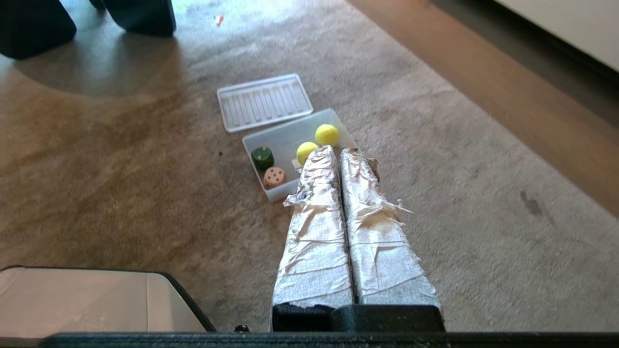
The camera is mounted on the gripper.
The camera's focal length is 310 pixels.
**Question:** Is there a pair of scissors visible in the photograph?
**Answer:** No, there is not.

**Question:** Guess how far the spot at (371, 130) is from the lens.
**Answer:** around 93.2 cm

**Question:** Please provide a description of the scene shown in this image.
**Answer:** A gripper with two silver-wrapped fingers extends over a carpeted floor towards a pale, translucent container holding several small objects, with a ribbed white tray-like item beside it.

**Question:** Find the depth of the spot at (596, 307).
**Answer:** around 68.8 cm

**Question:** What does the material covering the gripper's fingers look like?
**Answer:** Shiny, wrinkled silver foil or tape.

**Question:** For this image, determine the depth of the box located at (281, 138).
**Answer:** around 87.6 cm

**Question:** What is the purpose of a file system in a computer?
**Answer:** A file system organises how data is stored on and retrieved from a storage device.

